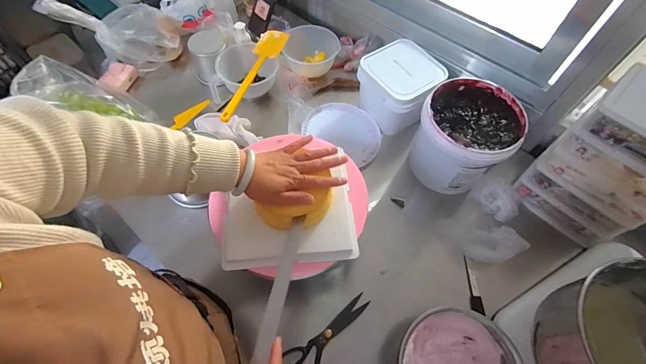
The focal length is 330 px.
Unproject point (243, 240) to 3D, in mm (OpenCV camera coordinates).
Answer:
(-138, 100, 562)

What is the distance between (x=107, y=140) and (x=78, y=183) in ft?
0.18

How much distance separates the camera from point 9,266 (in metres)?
0.23

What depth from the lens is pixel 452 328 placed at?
565 millimetres

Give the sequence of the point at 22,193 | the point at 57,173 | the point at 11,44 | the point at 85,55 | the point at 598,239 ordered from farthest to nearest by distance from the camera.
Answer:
the point at 85,55, the point at 11,44, the point at 598,239, the point at 57,173, the point at 22,193

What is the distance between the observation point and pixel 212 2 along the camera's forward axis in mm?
915

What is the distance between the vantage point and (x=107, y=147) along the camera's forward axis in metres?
0.37

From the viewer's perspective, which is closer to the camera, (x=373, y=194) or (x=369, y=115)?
(x=373, y=194)

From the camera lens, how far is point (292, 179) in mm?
513

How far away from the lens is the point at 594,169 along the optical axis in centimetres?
59.7

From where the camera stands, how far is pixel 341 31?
1.05 meters

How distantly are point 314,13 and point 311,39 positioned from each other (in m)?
0.23

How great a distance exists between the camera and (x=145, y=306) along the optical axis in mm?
290

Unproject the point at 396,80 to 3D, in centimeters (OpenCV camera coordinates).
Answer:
(16.8, -23.2, 74.7)

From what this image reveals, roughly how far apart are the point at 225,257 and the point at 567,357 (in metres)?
0.55

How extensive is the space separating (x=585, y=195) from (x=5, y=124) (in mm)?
878

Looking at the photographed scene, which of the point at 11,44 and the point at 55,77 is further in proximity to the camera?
the point at 11,44

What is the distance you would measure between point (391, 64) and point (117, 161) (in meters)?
0.61

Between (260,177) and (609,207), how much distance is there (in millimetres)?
658

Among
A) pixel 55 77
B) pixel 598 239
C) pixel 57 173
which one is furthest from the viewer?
pixel 55 77

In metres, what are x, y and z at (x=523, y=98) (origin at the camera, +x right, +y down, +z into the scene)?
(0.467, -0.195, 0.758)

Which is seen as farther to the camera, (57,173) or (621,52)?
(621,52)

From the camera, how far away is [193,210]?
720 mm
